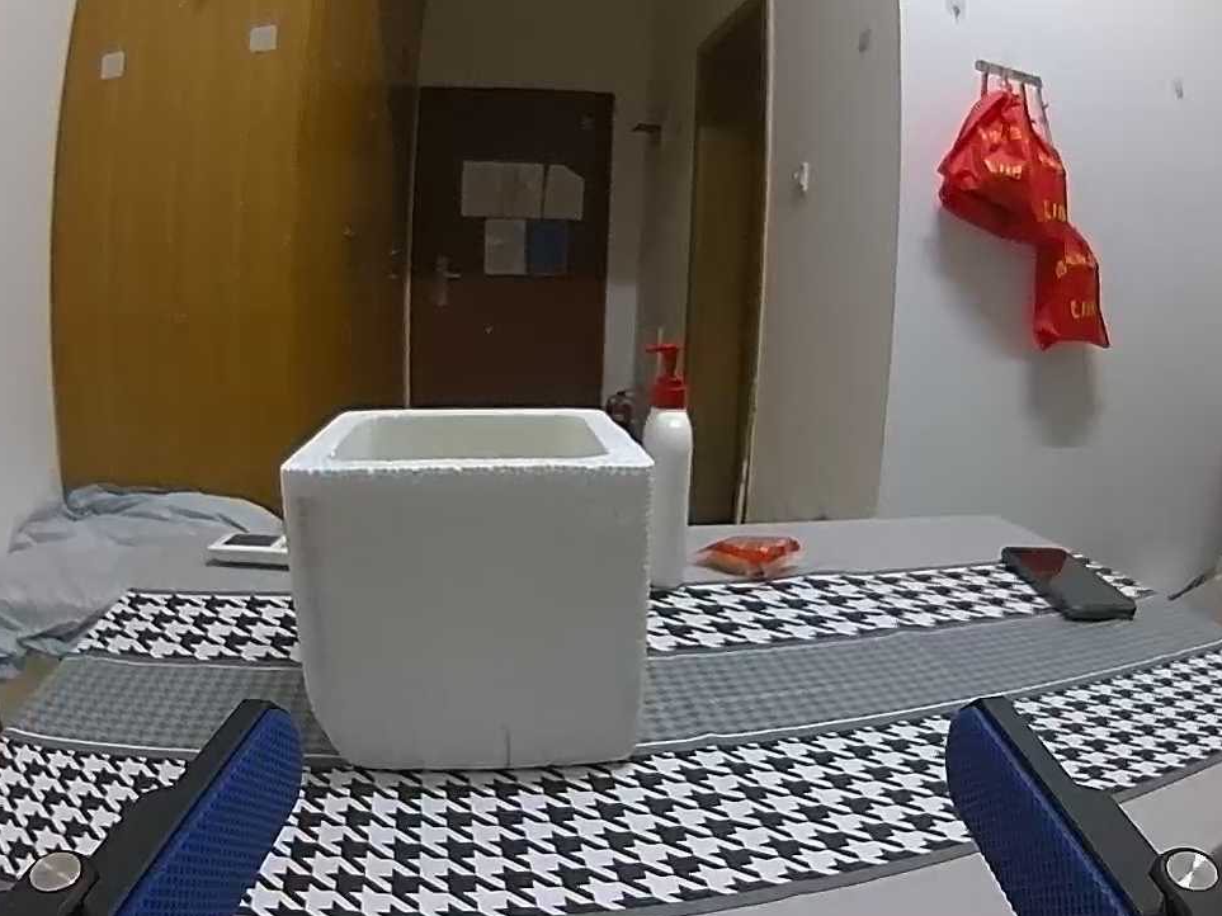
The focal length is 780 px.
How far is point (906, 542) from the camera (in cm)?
77.7
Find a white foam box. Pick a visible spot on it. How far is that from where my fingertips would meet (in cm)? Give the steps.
Where the fingertips would meet: pixel (620, 679), depth ≈ 13.1 cm
White foam box: pixel (471, 557), depth ≈ 35.4 cm
Ahead = object depth − fingertip depth = 35.4 − 13.1 = 22.3 cm
Right of the fingertips ≈ -6.9 cm
Down from the fingertips ≈ 0.3 cm
Straight-line distance = √(ahead² + right² + down²) = √(22.3² + (-6.9)² + 0.3²) = 23.3 cm
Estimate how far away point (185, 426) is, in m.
1.489
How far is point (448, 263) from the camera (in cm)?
392.9
